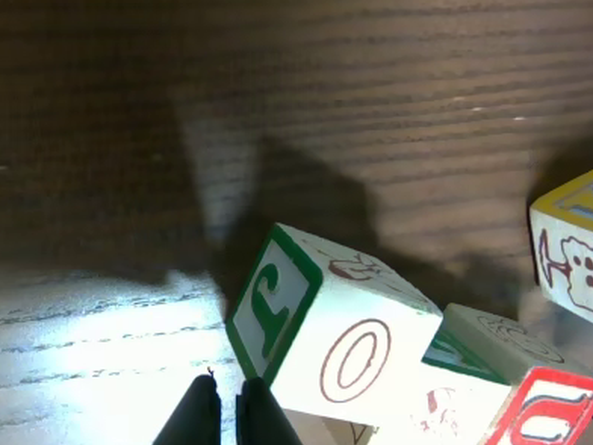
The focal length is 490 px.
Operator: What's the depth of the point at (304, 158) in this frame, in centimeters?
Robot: 11.4cm
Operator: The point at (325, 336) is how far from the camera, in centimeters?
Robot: 9.5cm
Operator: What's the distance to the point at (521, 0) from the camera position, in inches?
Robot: 4.8in
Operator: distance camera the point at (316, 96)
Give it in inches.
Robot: 4.3in
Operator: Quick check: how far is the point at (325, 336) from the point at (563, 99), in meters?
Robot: 0.092m
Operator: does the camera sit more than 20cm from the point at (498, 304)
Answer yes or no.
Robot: no
